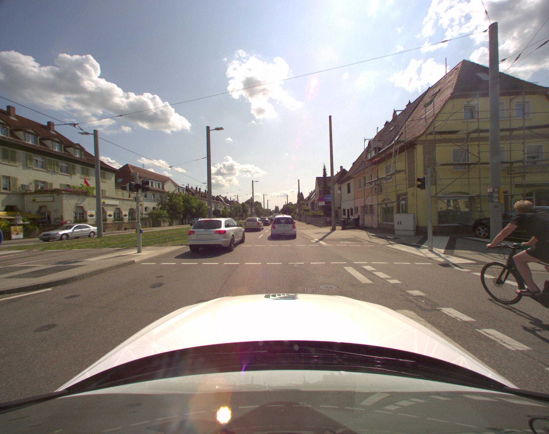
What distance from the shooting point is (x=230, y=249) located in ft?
28.6

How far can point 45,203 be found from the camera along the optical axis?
933 inches

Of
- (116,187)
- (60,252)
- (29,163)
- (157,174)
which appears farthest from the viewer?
(157,174)

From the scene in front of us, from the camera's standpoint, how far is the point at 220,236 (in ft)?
26.5

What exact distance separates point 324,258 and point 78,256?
10405mm

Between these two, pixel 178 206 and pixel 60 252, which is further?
pixel 178 206

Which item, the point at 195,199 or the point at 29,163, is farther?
the point at 195,199

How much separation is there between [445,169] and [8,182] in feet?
136

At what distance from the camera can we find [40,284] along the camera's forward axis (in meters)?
4.46

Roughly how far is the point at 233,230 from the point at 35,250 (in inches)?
438

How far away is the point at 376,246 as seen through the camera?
1007 cm

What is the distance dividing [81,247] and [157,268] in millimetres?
9052

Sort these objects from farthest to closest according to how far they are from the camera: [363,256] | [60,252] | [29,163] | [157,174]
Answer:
[157,174] > [29,163] > [60,252] > [363,256]

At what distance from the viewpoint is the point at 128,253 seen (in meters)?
8.88

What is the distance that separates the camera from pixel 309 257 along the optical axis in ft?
24.5

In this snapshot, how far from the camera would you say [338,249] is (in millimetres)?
8994

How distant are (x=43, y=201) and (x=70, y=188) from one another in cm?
622

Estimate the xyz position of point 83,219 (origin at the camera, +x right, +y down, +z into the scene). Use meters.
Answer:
(-25.02, 0.42, 26.36)

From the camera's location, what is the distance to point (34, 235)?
21044mm

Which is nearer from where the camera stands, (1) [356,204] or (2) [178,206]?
(1) [356,204]

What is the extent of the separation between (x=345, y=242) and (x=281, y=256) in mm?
5178

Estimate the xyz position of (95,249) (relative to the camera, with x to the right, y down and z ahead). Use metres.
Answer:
(-9.58, 1.74, 10.78)

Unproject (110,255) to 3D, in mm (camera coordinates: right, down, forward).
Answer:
(-6920, 1630, 8466)
